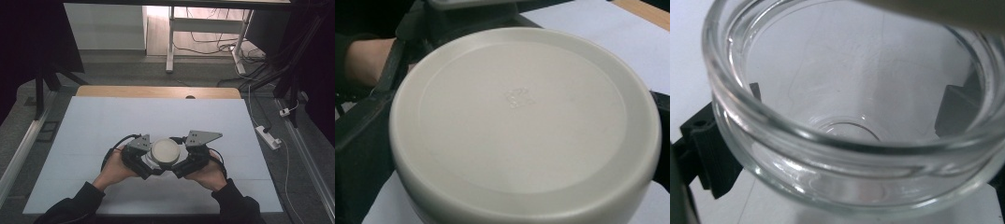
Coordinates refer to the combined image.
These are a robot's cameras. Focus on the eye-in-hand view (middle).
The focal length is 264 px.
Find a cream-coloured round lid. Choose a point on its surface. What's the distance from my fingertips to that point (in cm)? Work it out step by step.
Where the fingertips would meet: pixel (513, 102), depth: about 11.2 cm
Cream-coloured round lid: pixel (525, 124), depth: about 7.5 cm
Ahead = object depth - fingertip depth = 7.5 - 11.2 = -3.7 cm
Right of the fingertips: about 0.0 cm
Down from the fingertips: about 0.4 cm
Distance = sqrt(ahead^2 + right^2 + down^2) = sqrt((-3.7)^2 + 0.0^2 + 0.4^2) = 3.7 cm
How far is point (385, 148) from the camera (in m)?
0.078
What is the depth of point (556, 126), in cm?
7.4
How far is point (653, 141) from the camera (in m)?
0.069
